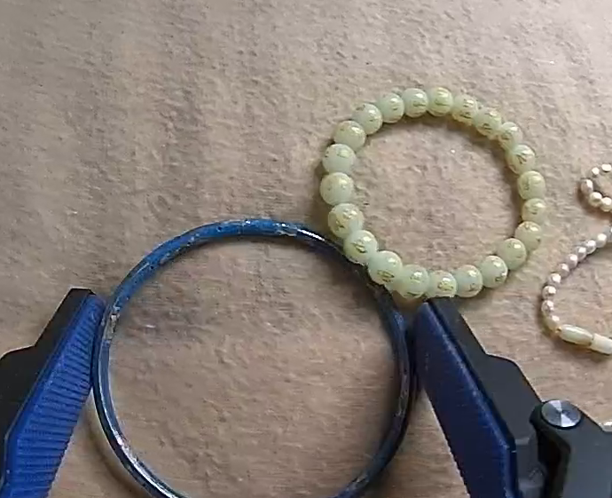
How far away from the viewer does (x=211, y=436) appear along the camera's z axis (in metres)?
0.111

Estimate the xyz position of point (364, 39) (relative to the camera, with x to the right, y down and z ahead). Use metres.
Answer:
(0.018, -0.059, 0.147)

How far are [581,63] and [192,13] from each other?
0.127 meters

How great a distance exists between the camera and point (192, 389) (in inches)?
4.46

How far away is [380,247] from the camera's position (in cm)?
12.9

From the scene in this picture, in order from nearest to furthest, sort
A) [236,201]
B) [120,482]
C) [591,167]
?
[120,482] < [236,201] < [591,167]

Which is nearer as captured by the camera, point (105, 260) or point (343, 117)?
point (105, 260)

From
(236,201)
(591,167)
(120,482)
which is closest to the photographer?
(120,482)

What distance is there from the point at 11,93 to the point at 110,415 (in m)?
0.086

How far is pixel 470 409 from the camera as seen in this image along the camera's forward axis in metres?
0.090

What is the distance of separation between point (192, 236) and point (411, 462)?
0.072 meters

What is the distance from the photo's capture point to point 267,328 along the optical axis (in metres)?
0.120

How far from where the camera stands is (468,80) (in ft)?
0.487

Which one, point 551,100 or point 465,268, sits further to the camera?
point 551,100

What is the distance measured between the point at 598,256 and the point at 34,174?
15.1 centimetres

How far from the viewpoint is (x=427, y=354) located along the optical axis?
4.47 inches

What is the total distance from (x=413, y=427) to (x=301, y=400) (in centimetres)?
2.7

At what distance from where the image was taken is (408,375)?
0.399ft

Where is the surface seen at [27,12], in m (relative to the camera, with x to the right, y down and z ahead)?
(-0.080, -0.066, 0.132)

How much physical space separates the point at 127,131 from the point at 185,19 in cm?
3.9

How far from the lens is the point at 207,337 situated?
11.7 cm

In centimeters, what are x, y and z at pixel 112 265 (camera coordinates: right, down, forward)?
(-4.3, 0.5, 11.8)

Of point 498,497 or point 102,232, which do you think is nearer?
point 498,497
